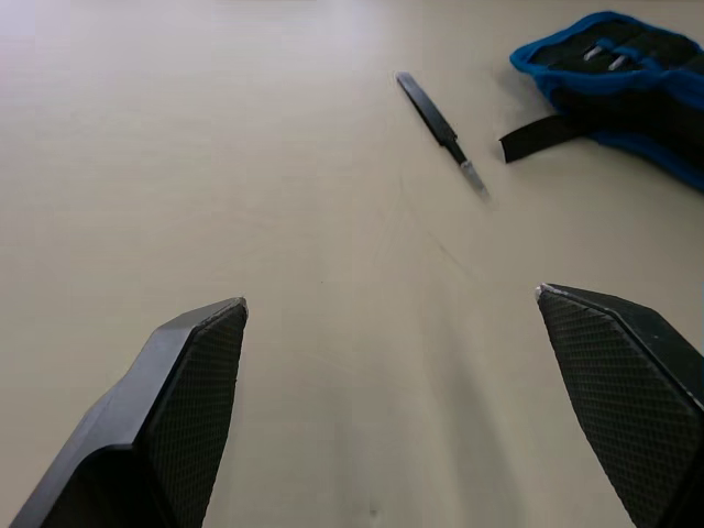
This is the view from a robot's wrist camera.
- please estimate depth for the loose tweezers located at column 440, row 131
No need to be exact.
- 0.24 metres
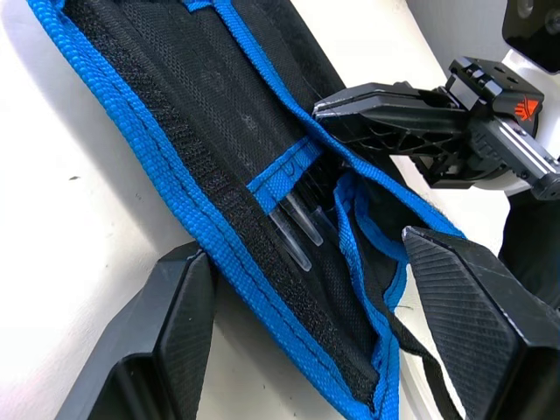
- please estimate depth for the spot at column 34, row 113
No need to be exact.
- 0.09 metres
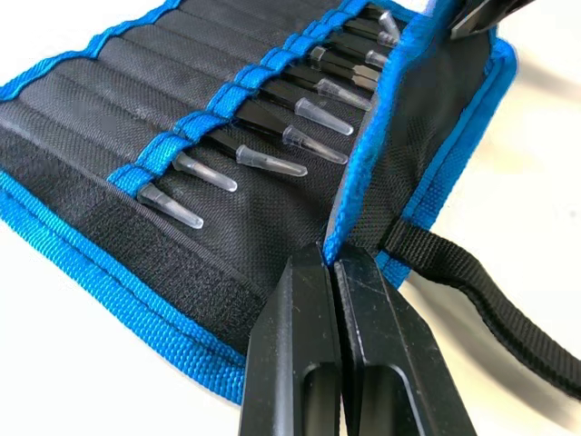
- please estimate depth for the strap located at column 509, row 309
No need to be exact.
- 0.11 metres
